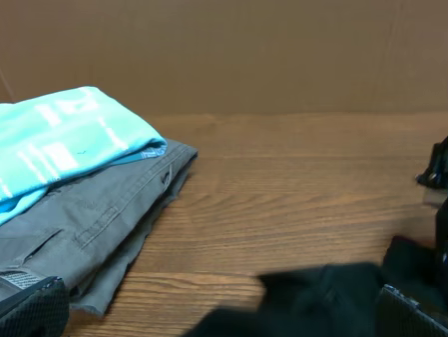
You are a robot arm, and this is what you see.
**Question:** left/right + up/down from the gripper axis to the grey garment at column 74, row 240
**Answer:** Go 11.2 centimetres left and 7.4 centimetres down.

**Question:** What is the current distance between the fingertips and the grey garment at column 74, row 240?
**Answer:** Distance is 18.5 centimetres.

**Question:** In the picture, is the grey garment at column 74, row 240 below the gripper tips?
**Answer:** No.

